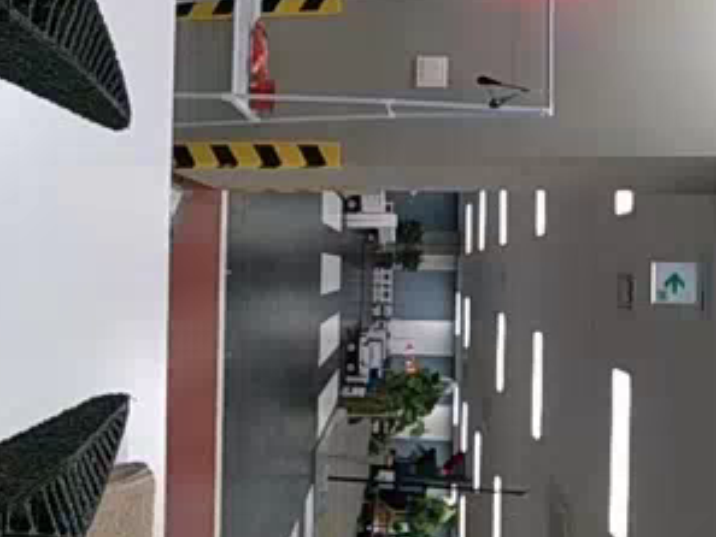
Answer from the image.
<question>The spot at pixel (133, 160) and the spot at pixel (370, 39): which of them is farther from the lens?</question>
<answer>The spot at pixel (370, 39).</answer>
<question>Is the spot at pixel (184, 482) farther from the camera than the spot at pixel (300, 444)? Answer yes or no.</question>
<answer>No.</answer>
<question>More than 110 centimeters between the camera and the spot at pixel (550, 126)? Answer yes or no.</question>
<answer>Yes.</answer>
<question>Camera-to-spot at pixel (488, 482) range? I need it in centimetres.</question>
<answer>Roughly 844 centimeters.</answer>
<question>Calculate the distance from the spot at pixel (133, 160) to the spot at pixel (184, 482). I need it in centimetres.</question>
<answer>Roughly 264 centimeters.</answer>
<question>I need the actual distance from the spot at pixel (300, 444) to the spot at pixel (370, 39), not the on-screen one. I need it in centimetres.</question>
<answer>Roughly 452 centimeters.</answer>
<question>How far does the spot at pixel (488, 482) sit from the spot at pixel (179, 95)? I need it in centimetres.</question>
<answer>Roughly 808 centimeters.</answer>
